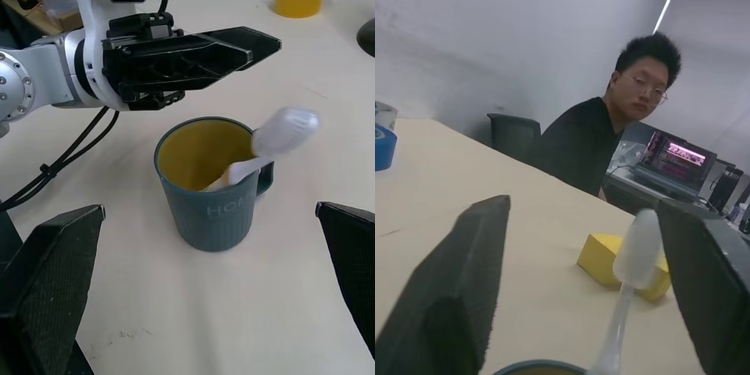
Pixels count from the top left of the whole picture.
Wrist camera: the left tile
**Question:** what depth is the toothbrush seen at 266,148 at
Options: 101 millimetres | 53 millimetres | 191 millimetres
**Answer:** 191 millimetres

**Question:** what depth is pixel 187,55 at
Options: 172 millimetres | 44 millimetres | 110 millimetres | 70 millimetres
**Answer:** 172 millimetres

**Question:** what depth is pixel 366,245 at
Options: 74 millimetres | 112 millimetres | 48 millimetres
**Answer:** 74 millimetres

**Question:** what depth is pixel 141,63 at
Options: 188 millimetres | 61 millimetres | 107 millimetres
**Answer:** 188 millimetres

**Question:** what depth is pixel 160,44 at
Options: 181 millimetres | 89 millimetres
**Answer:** 181 millimetres

